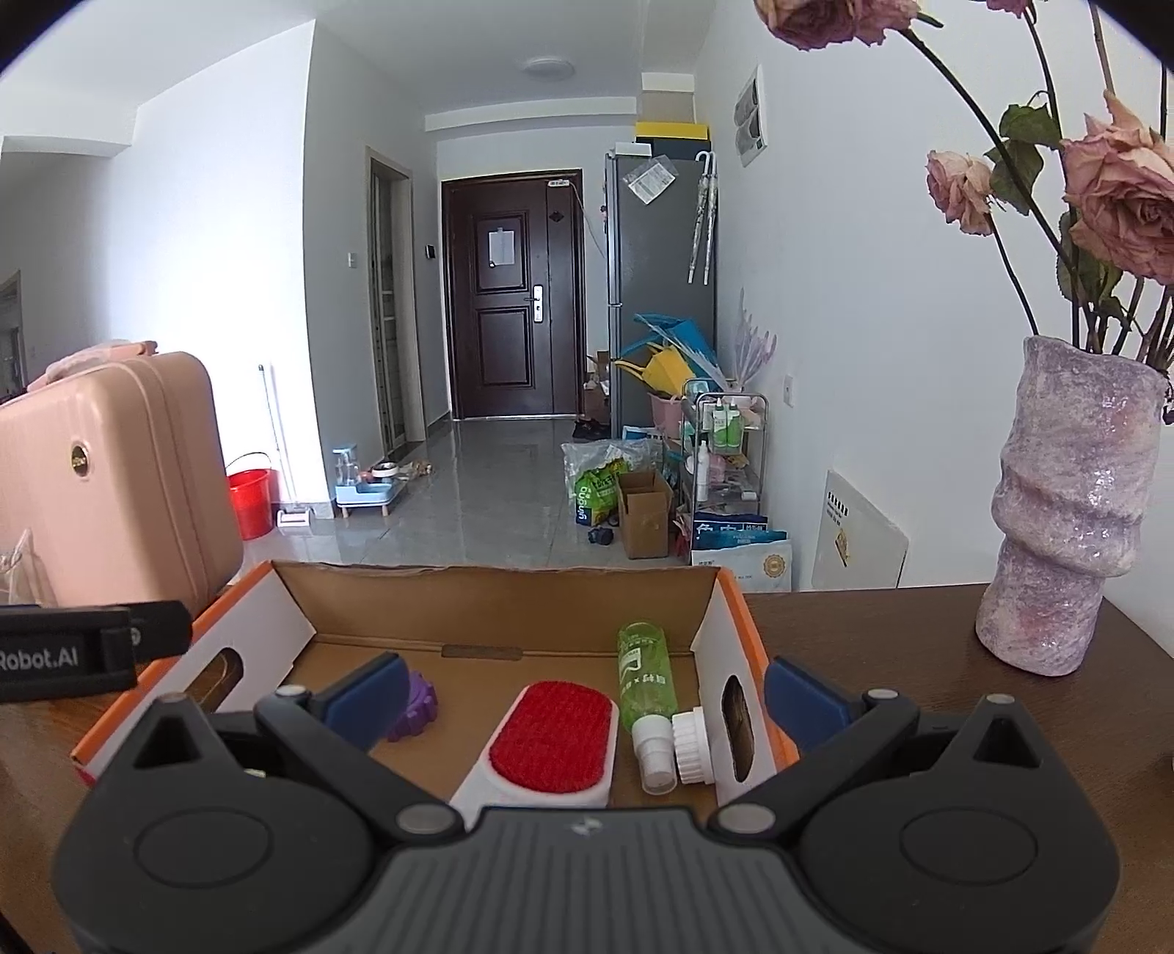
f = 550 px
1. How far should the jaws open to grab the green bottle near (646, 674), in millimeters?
Probably around 31 mm.
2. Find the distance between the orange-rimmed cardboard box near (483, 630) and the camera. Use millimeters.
368 mm or so.
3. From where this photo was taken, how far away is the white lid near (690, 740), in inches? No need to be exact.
The depth is 10 in.
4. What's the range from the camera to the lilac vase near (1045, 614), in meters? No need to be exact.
Maybe 0.29 m.
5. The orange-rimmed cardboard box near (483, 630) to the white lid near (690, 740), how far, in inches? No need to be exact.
approx 7 in
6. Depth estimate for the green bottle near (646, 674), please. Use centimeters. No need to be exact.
30 cm from the camera.
